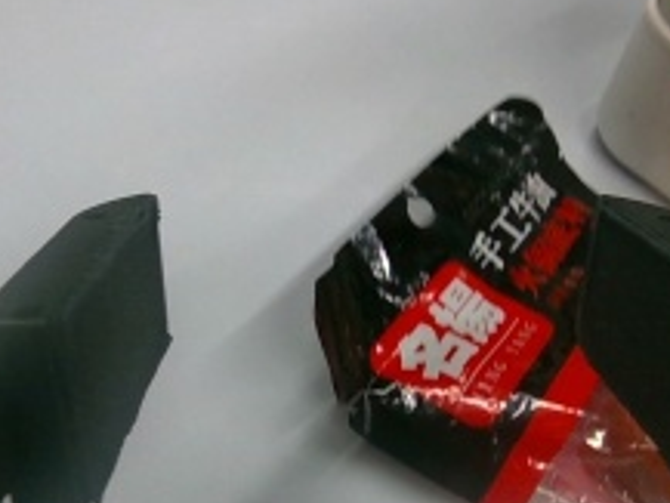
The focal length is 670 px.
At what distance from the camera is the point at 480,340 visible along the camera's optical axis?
159 mm

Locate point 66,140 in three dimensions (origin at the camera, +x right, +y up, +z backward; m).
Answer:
(-0.077, 0.032, -0.193)

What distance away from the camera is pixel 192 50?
22.8 centimetres

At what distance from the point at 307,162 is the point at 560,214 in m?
0.077

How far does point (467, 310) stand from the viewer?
0.166 metres

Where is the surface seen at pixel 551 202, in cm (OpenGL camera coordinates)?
(6.4, 1.4, -19.8)

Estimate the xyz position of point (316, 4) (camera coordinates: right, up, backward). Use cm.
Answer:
(-0.7, 9.4, -25.8)

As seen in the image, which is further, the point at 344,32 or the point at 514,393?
the point at 344,32

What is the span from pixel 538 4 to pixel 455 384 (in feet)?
0.671

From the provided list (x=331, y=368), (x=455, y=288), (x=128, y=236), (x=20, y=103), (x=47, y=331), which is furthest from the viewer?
(x=20, y=103)

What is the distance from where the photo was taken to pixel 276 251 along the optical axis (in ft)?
0.597

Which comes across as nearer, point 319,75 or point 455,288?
point 455,288

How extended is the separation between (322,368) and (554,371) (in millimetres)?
54

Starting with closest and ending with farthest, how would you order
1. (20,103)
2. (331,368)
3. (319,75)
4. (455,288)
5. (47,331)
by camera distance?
1. (47,331)
2. (331,368)
3. (455,288)
4. (20,103)
5. (319,75)

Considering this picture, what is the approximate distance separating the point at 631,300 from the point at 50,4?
0.214m

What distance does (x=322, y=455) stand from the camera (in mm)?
150

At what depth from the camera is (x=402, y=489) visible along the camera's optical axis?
0.148 metres

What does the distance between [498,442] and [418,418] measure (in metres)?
0.018

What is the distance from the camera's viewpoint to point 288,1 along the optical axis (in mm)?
256

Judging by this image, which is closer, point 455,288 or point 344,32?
point 455,288

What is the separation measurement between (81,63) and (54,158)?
0.043m

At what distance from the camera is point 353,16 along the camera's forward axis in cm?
25.7

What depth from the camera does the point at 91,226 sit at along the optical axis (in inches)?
3.79
